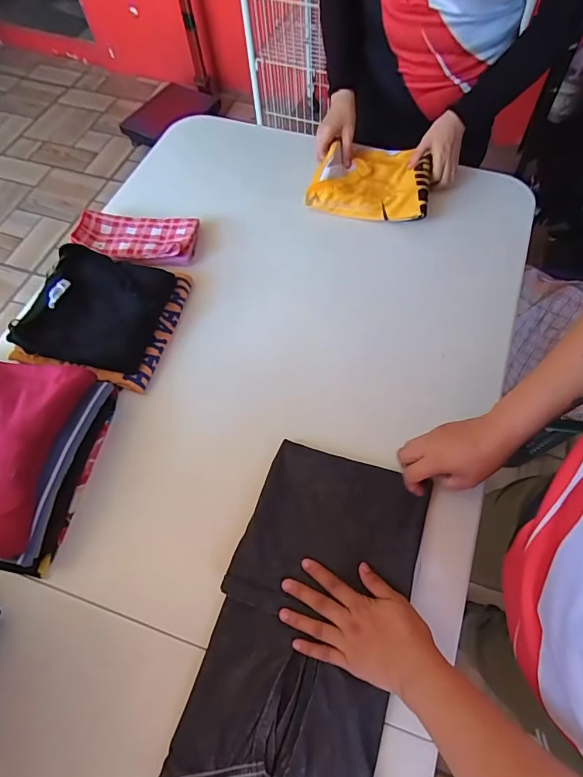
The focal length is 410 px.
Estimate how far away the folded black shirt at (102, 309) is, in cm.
60.5
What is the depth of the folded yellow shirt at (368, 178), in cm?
74.5
